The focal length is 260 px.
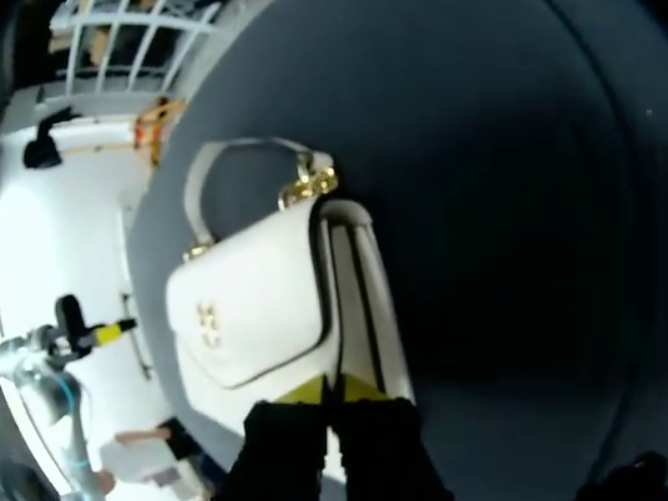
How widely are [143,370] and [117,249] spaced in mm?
1211

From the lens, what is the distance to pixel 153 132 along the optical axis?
2.46 m

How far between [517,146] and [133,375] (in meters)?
2.90

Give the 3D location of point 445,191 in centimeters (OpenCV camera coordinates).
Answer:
(4.7, -2.6, 10.4)

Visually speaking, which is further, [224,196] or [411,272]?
[224,196]

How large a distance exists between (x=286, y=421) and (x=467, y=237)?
9.6 cm

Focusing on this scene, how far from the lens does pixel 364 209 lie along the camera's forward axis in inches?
4.96

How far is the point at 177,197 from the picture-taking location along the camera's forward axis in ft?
1.02

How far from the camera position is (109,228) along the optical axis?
194.0 centimetres

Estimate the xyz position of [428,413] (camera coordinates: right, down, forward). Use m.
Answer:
(0.051, 0.086, 0.117)

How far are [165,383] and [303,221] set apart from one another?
3.051 ft

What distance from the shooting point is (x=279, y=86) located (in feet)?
0.53

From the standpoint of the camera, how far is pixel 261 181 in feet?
0.60

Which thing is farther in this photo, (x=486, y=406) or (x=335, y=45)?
(x=335, y=45)

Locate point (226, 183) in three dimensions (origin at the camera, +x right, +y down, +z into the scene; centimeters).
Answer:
(-9.5, -6.1, 21.8)

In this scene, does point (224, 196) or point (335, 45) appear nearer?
point (335, 45)

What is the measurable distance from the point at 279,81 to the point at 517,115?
15.5cm

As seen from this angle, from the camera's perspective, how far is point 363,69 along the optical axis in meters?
0.12

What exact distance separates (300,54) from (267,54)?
45mm

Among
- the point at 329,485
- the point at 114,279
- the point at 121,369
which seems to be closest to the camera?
the point at 329,485

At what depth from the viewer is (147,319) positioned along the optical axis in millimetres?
652

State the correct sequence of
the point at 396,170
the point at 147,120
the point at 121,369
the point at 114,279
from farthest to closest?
the point at 147,120 → the point at 114,279 → the point at 121,369 → the point at 396,170

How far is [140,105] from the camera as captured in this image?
227.4 cm
